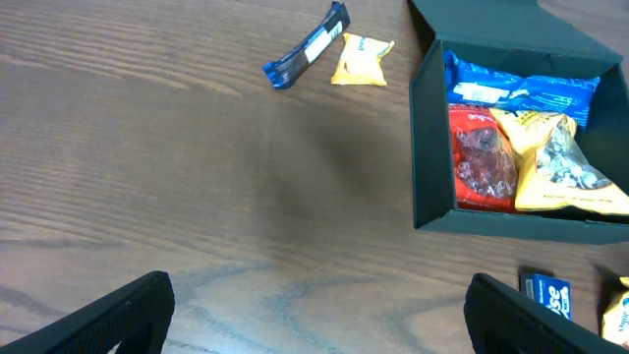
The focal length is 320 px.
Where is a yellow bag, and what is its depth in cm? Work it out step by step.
Pixel: (359, 70)
Edges: (358, 84), (366, 38)
Span in the image = √((366 - 358)² + (84 - 38)²) = 47 px
Real span ≈ 5.4 cm
Distance = focal length × real span / span in the image = 320 × 5.4 / 47 = 36.8 cm
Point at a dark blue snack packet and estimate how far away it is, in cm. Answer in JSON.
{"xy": [282, 70], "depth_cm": 35.4}
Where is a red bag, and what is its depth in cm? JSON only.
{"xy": [486, 173], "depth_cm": 31.3}
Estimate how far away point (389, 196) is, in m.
0.34
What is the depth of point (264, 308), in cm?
29.3
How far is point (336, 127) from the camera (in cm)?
36.4
